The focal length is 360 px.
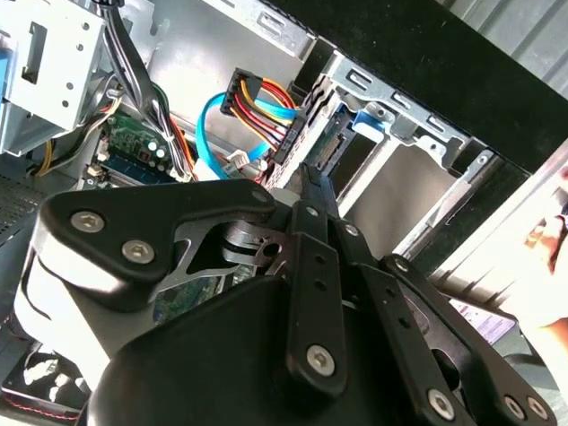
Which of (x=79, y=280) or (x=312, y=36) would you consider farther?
(x=312, y=36)

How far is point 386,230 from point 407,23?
0.163m

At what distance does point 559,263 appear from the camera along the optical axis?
366mm

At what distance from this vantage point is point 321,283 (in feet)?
0.278

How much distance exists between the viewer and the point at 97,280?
0.067 meters

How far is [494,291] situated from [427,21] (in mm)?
408

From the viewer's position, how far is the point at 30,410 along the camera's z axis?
310 mm

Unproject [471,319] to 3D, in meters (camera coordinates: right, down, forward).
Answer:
(0.244, 0.139, 0.460)

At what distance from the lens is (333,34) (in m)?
0.149

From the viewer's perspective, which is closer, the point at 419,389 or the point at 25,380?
the point at 419,389

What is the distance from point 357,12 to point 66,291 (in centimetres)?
14.4

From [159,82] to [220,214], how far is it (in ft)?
0.909

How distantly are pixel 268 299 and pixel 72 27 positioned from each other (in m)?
0.159

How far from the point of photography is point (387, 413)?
2.68 inches

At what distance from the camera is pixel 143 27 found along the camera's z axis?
0.817ft

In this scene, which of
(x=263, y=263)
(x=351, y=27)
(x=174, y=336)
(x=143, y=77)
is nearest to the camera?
(x=174, y=336)

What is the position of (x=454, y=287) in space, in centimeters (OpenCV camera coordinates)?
(21.4, 9.4, 44.5)

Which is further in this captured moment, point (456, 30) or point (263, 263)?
point (456, 30)

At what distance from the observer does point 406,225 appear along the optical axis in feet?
0.827

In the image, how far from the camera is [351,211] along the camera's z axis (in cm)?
35.8

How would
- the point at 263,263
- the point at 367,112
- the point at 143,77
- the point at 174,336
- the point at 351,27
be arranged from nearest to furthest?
the point at 174,336
the point at 263,263
the point at 351,27
the point at 367,112
the point at 143,77

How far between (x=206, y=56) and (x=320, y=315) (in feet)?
0.988

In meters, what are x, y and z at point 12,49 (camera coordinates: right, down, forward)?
(-0.127, -0.076, 0.163)
